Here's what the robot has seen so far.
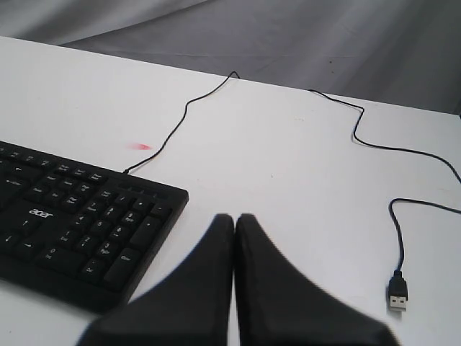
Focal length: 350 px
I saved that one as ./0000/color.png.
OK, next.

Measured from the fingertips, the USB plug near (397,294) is 25.2 cm away.
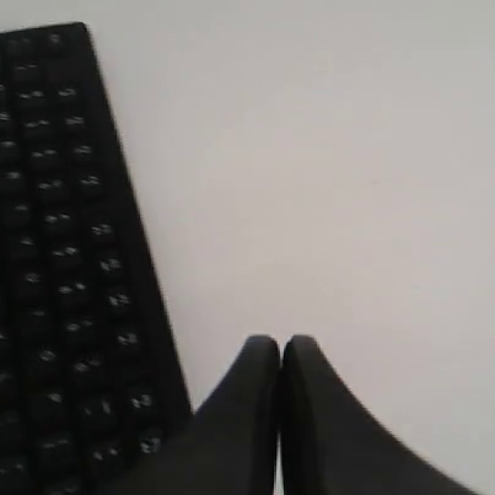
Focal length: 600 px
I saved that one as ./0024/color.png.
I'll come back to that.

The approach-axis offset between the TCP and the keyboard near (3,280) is 16.3 cm.
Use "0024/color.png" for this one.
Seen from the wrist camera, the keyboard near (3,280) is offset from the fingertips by 12.7 cm to the left.
